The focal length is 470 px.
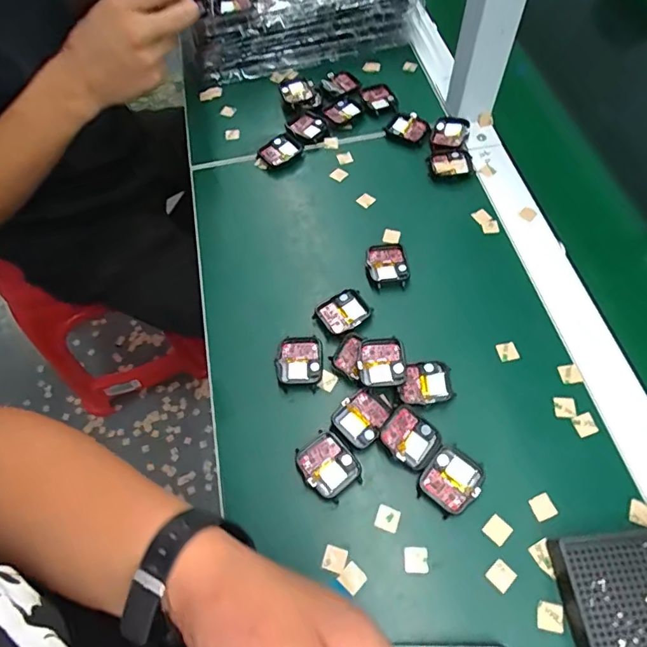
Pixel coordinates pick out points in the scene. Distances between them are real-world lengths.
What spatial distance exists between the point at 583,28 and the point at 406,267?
4.183 ft

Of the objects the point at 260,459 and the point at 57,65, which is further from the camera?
the point at 57,65

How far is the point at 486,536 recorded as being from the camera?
1.087 feet

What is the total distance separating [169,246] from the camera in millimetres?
709

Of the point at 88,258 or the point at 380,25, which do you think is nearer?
the point at 380,25

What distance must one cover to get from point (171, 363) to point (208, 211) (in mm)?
637

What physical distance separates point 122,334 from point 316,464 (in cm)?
105.2

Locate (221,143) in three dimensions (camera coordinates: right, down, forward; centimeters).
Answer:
(-11.8, -20.9, 55.0)

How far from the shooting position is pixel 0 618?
0.685 ft

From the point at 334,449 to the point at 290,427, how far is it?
4.4 cm

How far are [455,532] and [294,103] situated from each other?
0.478 meters

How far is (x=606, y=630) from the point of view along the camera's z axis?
0.954 feet

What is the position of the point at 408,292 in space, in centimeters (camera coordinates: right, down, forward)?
(7.7, -2.9, 43.2)

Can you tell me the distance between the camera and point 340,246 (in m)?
0.467

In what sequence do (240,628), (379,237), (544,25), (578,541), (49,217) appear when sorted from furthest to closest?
(544,25) → (49,217) → (379,237) → (578,541) → (240,628)

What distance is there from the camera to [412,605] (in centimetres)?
31.4

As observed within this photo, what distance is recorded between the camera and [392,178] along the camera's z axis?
50.1cm

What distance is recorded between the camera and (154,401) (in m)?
1.183

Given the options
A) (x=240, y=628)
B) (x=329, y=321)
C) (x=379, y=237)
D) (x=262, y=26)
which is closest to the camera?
(x=240, y=628)

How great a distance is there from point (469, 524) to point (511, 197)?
0.318 m

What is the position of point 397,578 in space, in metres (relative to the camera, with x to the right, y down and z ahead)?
(0.050, 0.173, 0.323)

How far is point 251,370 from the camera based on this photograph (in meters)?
0.404

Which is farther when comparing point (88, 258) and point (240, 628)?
point (88, 258)
